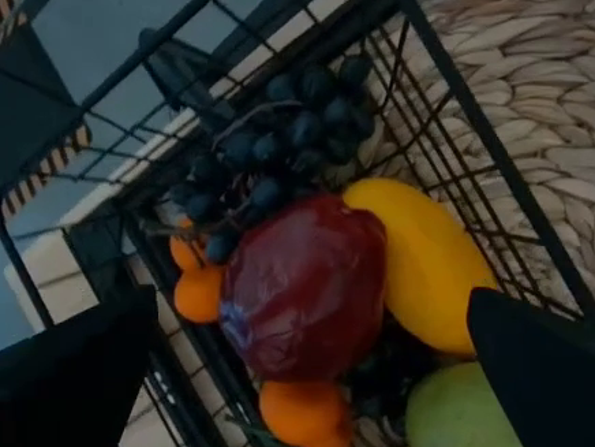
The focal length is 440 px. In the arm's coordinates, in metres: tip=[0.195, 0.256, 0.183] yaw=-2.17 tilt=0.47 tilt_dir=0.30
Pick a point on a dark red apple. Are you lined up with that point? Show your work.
Dark red apple: pixel (303, 287)
Spot straight below the gripper: (378, 266)
Offset right in the image ≈ -0.029 m
Offset up in the image ≈ -0.008 m
Image right, in the arm's axes = (cos(yaw), sin(yaw)) = (cos(-2.17), sin(-2.17)) = (-0.564, -0.826)
Image up, in the arm's axes = (-sin(yaw), cos(yaw)) = (0.826, -0.564)
Move = offset right × image right + offset up × image up = -0.029 × (-0.564, -0.826) + (-0.008) × (0.826, -0.564) = (0.010, 0.028) m
Target = tip + move = (0.195, 0.256) + (0.010, 0.028) = (0.205, 0.284) m
Length of the move = √(0.010² + 0.028²) = 0.030 m
Lined up (within 0.02 m)? 0.030 ≥ 0.02, so no
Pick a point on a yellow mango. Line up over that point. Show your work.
Yellow mango: pixel (429, 257)
Spot straight below the gripper: (378, 266)
Offset right in the image ≈ 0.017 m
Offset up in the image ≈ 0.000 m
Image right, in the arm's axes = (cos(yaw), sin(yaw)) = (cos(-2.17), sin(-2.17)) = (-0.564, -0.826)
Image up, in the arm's axes = (-sin(yaw), cos(yaw)) = (0.826, -0.564)
Move = offset right × image right + offset up × image up = 0.017 × (-0.564, -0.826) + 0.000 × (0.826, -0.564) = (-0.010, -0.014) m
Target = tip + move = (0.195, 0.256) + (-0.010, -0.014) = (0.185, 0.242) m
Length of the move = √((-0.010)² + (-0.014)²) = 0.017 m
Lined up to begin with (within 0.02 m)? 0.017 < 0.02, so yes
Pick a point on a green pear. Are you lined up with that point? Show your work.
Green pear: pixel (472, 424)
Spot straight below the gripper: (378, 266)
Offset right in the image ≈ 0.037 m
Offset up in the image ≈ -0.065 m
Image right, in the arm's axes = (cos(yaw), sin(yaw)) = (cos(-2.17), sin(-2.17)) = (-0.564, -0.826)
Image up, in the arm's axes = (-sin(yaw), cos(yaw)) = (0.826, -0.564)
Move = offset right × image right + offset up × image up = 0.037 × (-0.564, -0.826) + (-0.065) × (0.826, -0.564) = (-0.075, 0.006) m
Target = tip + move = (0.195, 0.256) + (-0.075, 0.006) = (0.120, 0.262) m
Length of the move = √((-0.075)² + 0.006²) = 0.075 m
Lined up (within 0.02 m)? 0.075 ≥ 0.02, so no
